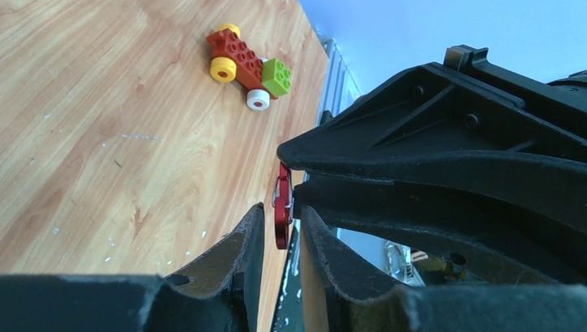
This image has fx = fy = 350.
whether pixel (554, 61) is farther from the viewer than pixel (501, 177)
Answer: yes
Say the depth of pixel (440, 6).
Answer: approx. 66.5 cm
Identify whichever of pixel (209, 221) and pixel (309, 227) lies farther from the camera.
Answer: pixel (209, 221)
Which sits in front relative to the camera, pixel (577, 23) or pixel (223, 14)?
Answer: pixel (223, 14)
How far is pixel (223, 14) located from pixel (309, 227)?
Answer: approx. 37.4 cm
